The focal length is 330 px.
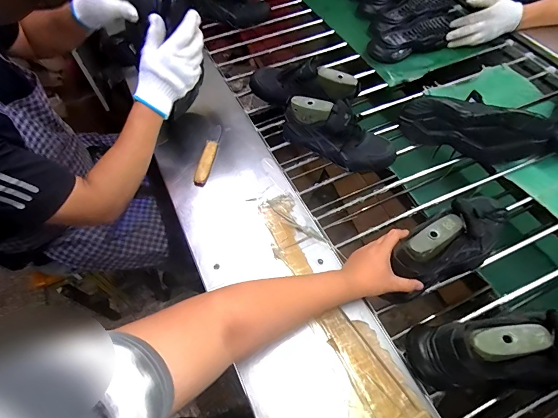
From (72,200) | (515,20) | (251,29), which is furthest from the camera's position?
(251,29)

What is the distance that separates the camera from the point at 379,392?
49.7 cm

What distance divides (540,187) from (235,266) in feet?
2.269

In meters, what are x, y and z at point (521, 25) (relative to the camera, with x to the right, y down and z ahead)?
(0.706, -0.538, 1.016)

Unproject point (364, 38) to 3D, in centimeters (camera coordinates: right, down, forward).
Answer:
(26.6, -54.0, 105.6)

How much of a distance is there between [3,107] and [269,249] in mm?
511

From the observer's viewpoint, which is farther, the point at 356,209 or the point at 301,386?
the point at 356,209

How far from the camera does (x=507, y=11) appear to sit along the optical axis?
38.39 inches

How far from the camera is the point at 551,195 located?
2.465 ft

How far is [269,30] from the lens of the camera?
116.1 centimetres

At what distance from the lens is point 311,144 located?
0.734 metres

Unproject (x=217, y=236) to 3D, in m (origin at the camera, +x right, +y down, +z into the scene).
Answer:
(-0.122, 0.054, 0.626)

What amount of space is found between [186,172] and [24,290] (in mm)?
1246

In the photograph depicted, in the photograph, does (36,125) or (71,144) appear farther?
(71,144)

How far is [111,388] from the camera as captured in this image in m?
0.233

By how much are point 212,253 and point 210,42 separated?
824 mm

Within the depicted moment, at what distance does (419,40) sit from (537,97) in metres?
0.348

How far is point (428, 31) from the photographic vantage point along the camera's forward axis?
3.382 ft

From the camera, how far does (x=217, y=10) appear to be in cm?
106.2

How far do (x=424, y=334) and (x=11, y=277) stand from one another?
1655 mm

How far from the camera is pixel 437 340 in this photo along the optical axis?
512 millimetres

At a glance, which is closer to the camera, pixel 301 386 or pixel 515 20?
pixel 301 386

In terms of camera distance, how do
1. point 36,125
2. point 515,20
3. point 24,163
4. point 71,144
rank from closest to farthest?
point 24,163 < point 36,125 < point 71,144 < point 515,20
